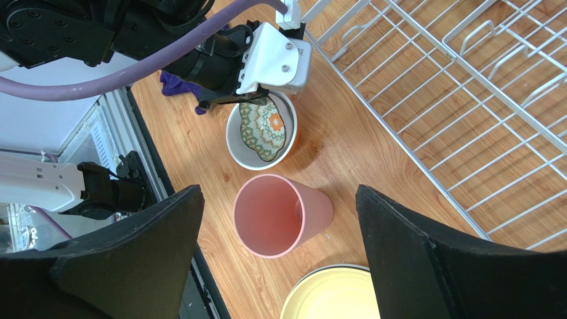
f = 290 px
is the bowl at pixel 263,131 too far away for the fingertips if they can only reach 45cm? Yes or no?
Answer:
No
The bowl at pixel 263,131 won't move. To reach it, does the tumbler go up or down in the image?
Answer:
Up
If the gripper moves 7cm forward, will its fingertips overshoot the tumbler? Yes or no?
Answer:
No
